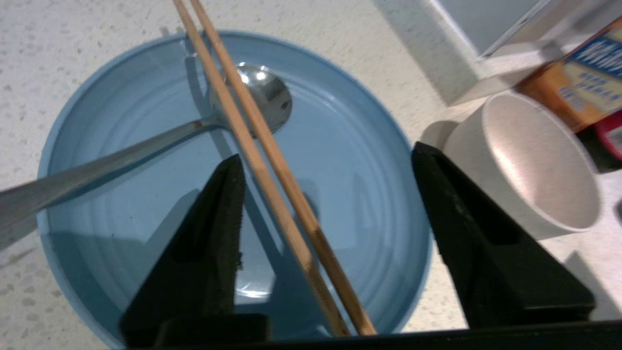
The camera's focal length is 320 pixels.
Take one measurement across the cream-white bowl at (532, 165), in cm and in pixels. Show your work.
Actual span ≈ 10.9 cm
Edge pixels: (475, 111), (594, 224)
Apparent span = √((594 - 475)² + (224 - 111)²) = 164 px
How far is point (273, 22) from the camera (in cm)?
26.3
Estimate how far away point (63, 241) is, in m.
0.12
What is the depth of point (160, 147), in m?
0.17
